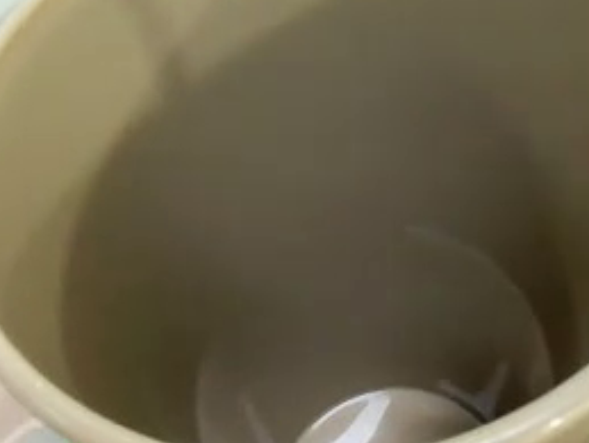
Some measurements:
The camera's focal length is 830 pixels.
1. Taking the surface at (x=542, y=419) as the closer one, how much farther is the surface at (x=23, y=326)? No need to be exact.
3 cm.
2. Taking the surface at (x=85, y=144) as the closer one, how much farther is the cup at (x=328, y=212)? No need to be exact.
4 cm.
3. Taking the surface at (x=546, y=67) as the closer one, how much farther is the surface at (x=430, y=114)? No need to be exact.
2 cm.
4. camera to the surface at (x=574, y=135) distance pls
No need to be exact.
12 cm.
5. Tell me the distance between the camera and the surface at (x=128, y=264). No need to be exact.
13 cm.
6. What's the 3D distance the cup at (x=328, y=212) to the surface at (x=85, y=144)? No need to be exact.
6 cm.
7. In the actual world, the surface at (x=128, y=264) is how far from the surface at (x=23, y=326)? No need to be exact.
4 cm.
